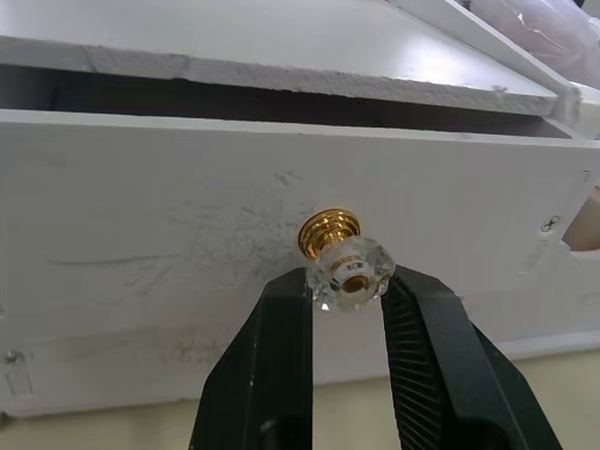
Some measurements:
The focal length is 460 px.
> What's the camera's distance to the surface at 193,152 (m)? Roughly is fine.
roughly 0.08 meters
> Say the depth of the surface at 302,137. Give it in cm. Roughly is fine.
roughly 8 centimeters
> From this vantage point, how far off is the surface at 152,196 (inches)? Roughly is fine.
roughly 3 inches
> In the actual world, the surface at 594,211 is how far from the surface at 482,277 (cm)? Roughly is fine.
roughly 9 centimeters
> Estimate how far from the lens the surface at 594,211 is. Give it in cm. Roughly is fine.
roughly 19 centimeters
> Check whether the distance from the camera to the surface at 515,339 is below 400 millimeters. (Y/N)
Y
